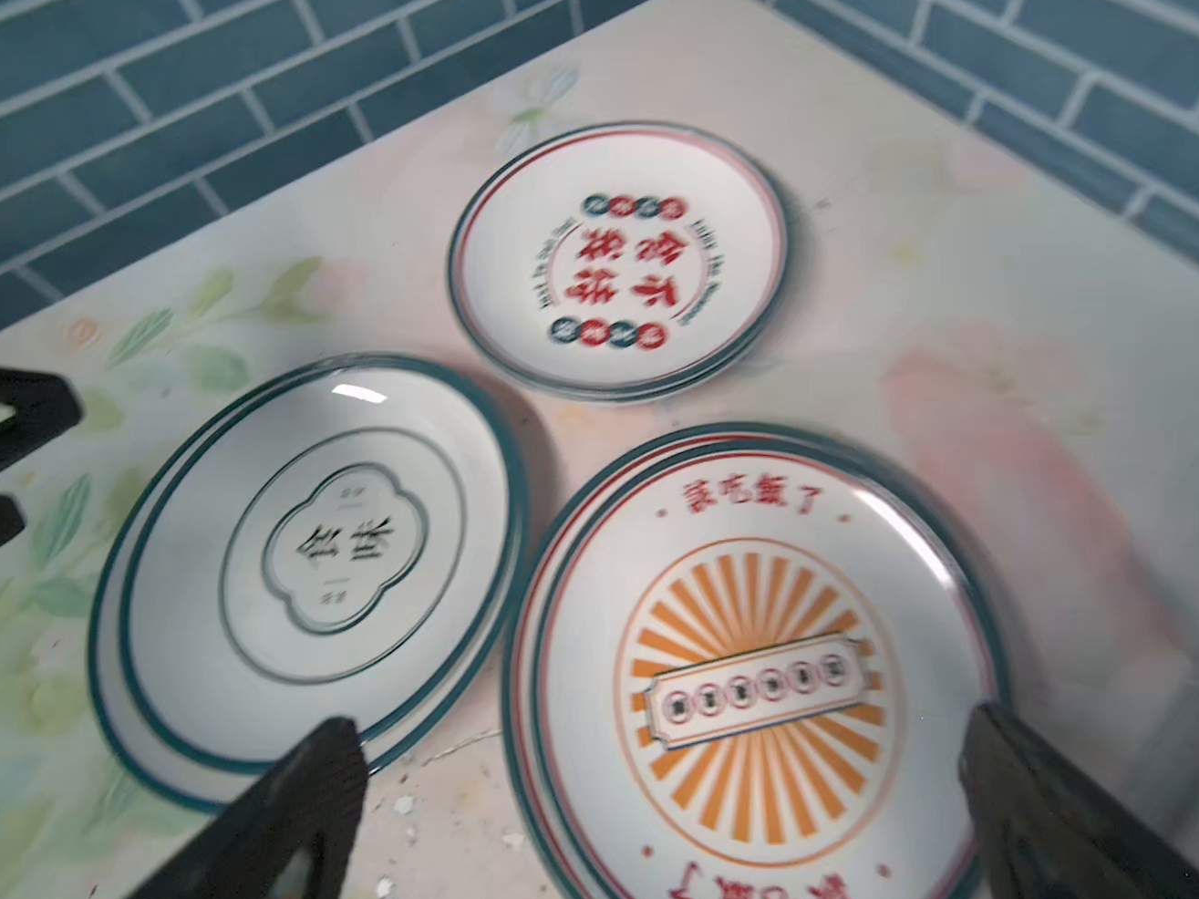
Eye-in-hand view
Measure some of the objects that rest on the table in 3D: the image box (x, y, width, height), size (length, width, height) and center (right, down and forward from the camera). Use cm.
1. white plate: [448, 123, 341, 277], [19.5, 18.4, 2.6], [1.3, -11.4, 37.1] cm

